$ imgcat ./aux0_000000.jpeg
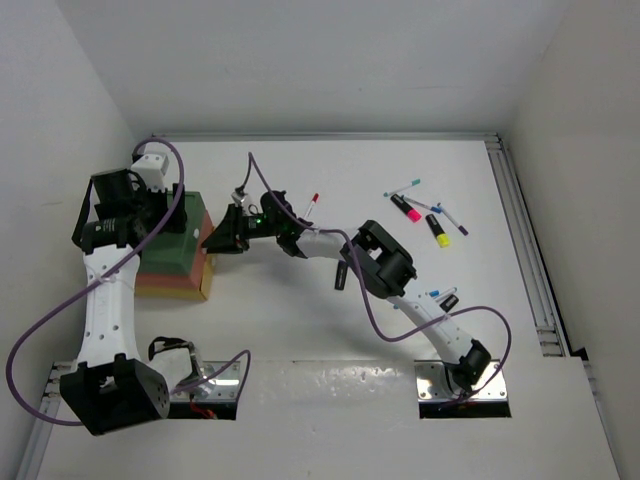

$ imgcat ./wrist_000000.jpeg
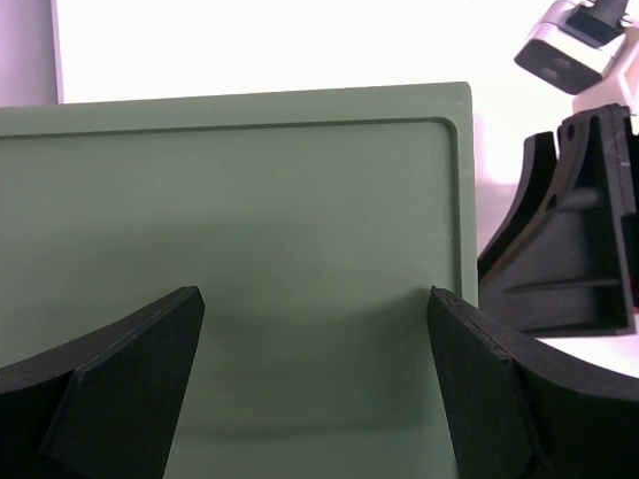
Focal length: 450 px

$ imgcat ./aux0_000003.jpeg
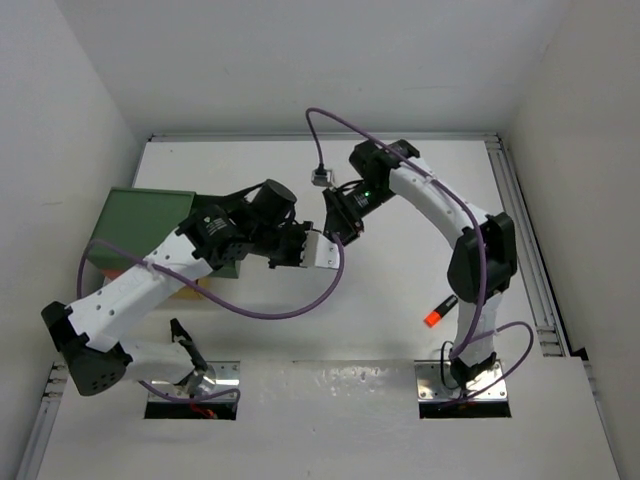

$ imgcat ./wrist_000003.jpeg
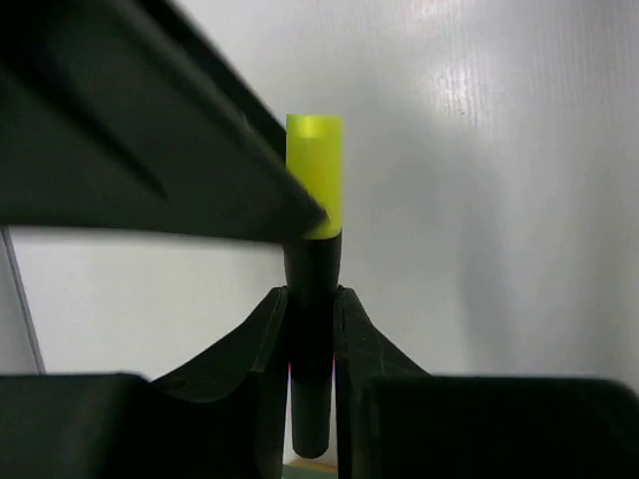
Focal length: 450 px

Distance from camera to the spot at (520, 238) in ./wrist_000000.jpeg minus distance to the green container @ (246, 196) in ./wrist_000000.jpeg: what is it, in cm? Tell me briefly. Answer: 6.0 centimetres.
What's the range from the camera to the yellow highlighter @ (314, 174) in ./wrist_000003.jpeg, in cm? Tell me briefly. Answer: Somewhere near 11.5 centimetres.
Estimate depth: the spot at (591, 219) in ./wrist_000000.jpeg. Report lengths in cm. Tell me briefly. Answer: Roughly 19.5 centimetres from the viewpoint.
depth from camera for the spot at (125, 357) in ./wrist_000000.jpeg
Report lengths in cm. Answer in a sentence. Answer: The spot at (125, 357) in ./wrist_000000.jpeg sits about 9.8 centimetres away.
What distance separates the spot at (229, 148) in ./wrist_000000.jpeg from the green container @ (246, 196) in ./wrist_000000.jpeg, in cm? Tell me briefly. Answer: Looks like 1.7 centimetres.
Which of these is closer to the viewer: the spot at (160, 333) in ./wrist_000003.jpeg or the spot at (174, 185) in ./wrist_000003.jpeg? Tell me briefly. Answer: Closer: the spot at (174, 185) in ./wrist_000003.jpeg
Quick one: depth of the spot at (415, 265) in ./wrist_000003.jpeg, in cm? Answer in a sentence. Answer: It's roughly 38.5 centimetres from the lens.
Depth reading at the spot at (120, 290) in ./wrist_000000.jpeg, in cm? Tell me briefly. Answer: 15.7 centimetres or so.
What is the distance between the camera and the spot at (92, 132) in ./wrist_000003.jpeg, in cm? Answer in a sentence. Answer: I'd say 9.2 centimetres.
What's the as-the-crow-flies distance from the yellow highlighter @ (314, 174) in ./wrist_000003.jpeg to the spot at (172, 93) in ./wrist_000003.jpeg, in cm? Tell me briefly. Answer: Approximately 4.0 centimetres.
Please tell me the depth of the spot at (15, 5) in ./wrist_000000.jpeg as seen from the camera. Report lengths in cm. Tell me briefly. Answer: 43.9 centimetres, roughly.
